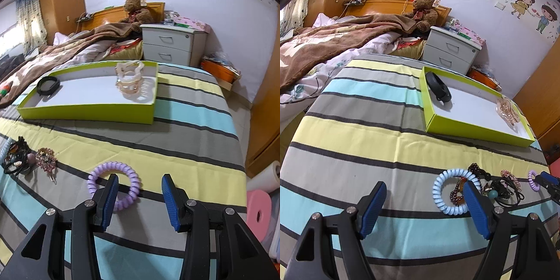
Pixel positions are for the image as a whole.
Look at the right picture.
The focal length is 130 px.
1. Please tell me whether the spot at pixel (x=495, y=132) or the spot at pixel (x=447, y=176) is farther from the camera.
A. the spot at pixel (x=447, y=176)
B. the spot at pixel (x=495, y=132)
B. the spot at pixel (x=495, y=132)
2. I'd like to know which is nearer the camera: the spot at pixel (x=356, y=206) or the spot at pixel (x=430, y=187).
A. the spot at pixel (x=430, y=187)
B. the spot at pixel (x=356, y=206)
B. the spot at pixel (x=356, y=206)
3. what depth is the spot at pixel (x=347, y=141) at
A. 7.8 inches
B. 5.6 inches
B. 5.6 inches
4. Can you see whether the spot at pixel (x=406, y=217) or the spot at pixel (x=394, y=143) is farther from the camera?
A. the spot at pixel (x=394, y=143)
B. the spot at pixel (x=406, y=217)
A. the spot at pixel (x=394, y=143)
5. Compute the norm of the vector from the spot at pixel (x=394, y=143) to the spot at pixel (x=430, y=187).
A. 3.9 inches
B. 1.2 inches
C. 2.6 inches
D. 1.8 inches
C. 2.6 inches
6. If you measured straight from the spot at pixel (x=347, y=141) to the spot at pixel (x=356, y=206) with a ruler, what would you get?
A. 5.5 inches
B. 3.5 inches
B. 3.5 inches
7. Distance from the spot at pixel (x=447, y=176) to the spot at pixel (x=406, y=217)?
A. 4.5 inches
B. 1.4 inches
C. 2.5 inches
C. 2.5 inches
